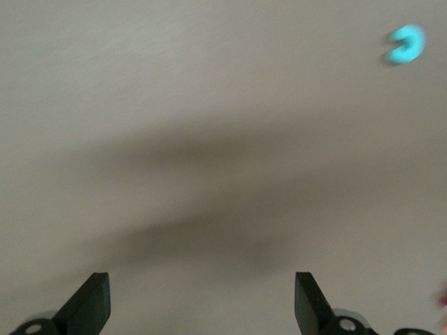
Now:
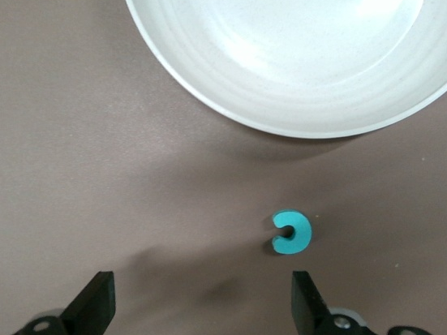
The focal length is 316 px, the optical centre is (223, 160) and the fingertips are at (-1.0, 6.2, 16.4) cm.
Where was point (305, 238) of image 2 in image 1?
[420, 46]
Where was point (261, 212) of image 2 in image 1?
[383, 28]
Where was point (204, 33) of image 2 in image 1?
out of view
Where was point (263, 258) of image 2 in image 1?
[379, 70]
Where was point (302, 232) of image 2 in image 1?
[418, 42]
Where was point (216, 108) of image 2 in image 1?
out of view
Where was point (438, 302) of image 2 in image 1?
out of view
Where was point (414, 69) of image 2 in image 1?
out of view
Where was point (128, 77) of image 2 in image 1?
out of view
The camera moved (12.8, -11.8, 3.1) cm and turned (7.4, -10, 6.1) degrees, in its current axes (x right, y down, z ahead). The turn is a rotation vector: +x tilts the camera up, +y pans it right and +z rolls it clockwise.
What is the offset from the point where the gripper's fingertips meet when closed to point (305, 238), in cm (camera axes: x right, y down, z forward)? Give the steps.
In image 1: (420, 46)
Lens distortion: small
With the camera's turn undone = (420, 46) rotated by (-7.4, 10, -6.1) degrees = (482, 54)
Shift in y = 54 - 238 = -184 px
Pixels from centre = 54 - 160 = -106 px
Depth = (focal length · move down - pixels from centre · move ahead) / shift = (316 · (-11.8) - (-106) · 3.1) / (-184) = (-3728.8 - (-328.6)) / (-184) = -3400.2 / (-184) = 18.5 cm
Right of the camera = (x - centre x) · depth / focal length = (305 - 223) · 18.5 / 316 = 4.8 cm
Down from the camera = (y - centre y) · depth / focal length = (238 - 160) · 18.5 / 316 = 4.6 cm
Offset = (right, down, depth) - fingertips = (4.8, 4.6, 18.5) - (-1.0, 6.2, 16.4) = (5.8, -1.6, 2.1) cm
Would closing now pinch that exact spot? no
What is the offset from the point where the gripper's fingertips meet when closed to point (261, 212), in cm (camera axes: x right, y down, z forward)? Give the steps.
In image 1: (383, 28)
Lens distortion: small
With the camera's turn undone = (383, 28) rotated by (-7.4, 10, -6.1) degrees = (435, 43)
Shift in x = 435 - 261 = 174 px
Pixels from centre = 435 - 223 = 212 px
Depth = (focal length · move right - pixels from centre · move ahead) / shift = (316 · 12.8 - 212 · 3.1) / 174 = (4044.8 - 657.2) / 174 = 3387.6 / 174 = 19.5 cm
Right of the camera = (x - centre x) · depth / focal length = (261 - 223) · 19.5 / 316 = 2.3 cm
Down from the camera = (y - centre y) · depth / focal length = (212 - 160) · 19.5 / 316 = 3.2 cm
Offset = (right, down, depth) - fingertips = (2.3, 3.2, 19.5) - (-1.0, 6.2, 16.4) = (3.3, -3.0, 3.1) cm
Would closing now pinch that exact spot? no
